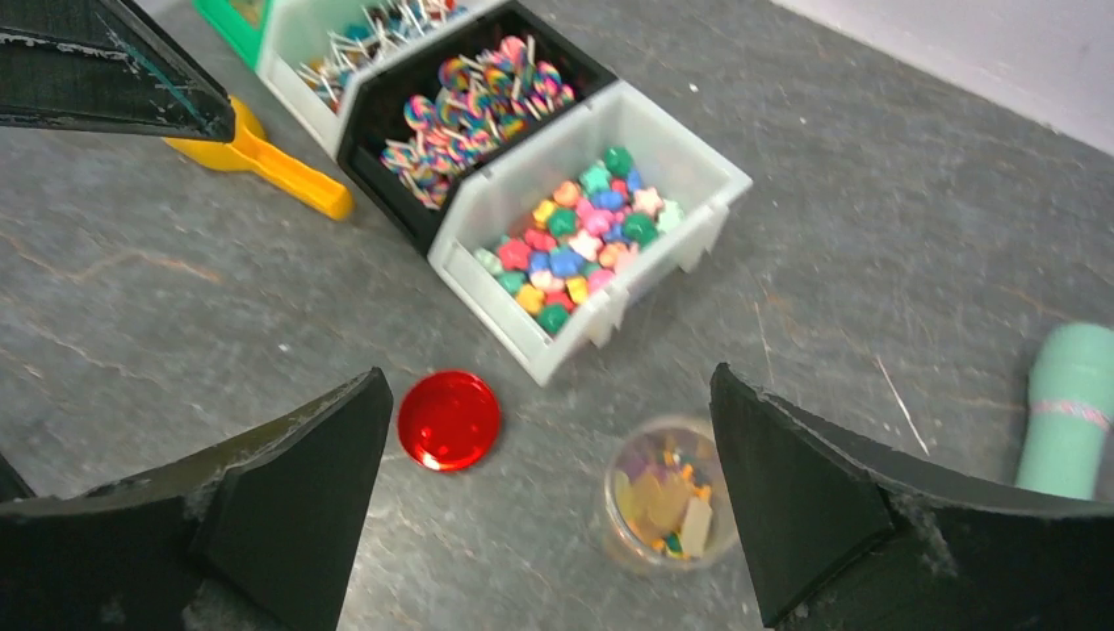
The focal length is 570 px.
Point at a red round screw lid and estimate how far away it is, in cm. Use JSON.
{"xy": [451, 406], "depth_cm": 36.9}
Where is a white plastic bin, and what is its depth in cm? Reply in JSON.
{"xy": [682, 167], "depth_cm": 39.1}
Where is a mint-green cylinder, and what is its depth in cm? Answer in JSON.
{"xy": [1073, 367], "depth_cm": 34.7}
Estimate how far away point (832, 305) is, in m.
0.407
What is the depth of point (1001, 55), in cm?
49.1
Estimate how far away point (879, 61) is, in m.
0.519
